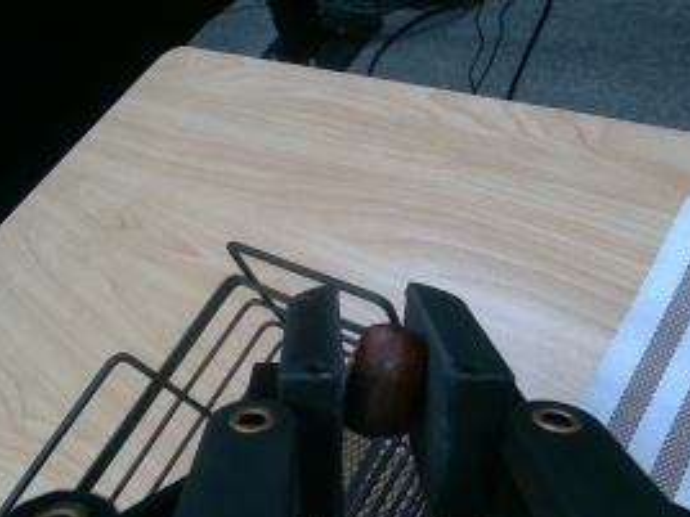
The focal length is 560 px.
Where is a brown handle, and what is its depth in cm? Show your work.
Position in the image: (387, 379)
Edges: (381, 435), (393, 325)
Span in pixels = √((393 - 381)² + (435 - 325)²) = 111 px
Actual span ≈ 1.8 cm
Distance from the camera = focal length × actual span / span in pixels = 560 × 1.8 / 111 = 9.1 cm
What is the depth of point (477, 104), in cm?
38.8
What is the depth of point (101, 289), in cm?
42.2
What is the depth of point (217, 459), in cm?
6.2
